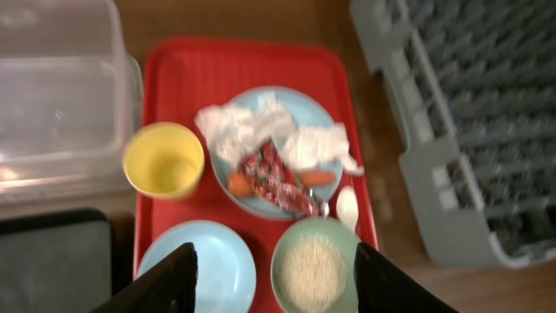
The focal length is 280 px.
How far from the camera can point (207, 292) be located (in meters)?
0.33

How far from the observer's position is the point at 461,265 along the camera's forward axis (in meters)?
0.36

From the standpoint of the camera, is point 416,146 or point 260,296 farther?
point 416,146

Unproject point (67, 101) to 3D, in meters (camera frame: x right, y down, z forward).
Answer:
(-0.272, -0.072, 0.359)

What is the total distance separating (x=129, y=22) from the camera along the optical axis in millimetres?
417

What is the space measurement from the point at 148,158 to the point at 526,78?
0.58m

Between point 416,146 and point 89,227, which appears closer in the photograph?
point 89,227

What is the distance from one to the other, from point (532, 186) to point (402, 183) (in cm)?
21.3

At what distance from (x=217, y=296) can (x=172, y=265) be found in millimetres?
287

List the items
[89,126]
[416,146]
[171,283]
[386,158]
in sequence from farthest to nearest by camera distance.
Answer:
[386,158]
[416,146]
[89,126]
[171,283]

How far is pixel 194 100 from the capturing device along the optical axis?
398 millimetres

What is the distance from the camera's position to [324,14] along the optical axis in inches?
20.00

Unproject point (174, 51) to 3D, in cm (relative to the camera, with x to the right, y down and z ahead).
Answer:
(-15.4, -15.6, 41.2)

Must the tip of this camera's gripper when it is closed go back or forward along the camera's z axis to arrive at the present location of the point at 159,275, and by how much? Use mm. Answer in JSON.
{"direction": "back", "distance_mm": 26}

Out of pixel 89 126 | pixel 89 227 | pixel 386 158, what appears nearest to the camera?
pixel 89 227

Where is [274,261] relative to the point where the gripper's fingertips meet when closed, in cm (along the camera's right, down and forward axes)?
(-0.5, 8.5, 22.7)

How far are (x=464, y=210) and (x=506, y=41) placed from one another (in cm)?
31.7

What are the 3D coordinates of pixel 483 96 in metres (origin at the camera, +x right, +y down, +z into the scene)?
(0.319, -0.095, 0.435)

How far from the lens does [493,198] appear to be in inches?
16.47

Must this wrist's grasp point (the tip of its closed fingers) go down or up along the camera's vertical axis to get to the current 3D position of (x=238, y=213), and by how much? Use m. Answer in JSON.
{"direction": "down", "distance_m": 0.038}

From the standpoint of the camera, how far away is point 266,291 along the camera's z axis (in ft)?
1.12

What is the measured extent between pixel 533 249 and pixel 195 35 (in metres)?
0.54

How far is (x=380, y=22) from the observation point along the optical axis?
45.3 cm

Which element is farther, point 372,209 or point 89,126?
point 372,209

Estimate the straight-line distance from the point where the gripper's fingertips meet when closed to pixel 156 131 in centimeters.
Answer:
24.2

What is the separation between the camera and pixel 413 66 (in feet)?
1.34

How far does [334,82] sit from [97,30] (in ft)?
1.10
